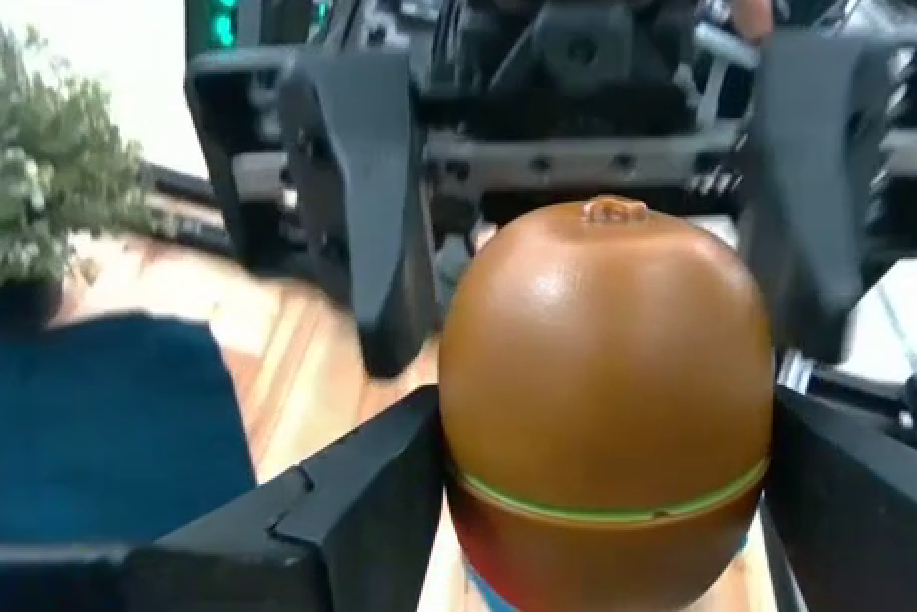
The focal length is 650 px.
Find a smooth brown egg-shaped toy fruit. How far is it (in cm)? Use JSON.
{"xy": [605, 341], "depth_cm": 8.0}
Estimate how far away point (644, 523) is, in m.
0.084
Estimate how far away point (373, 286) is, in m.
0.105
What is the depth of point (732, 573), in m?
0.533
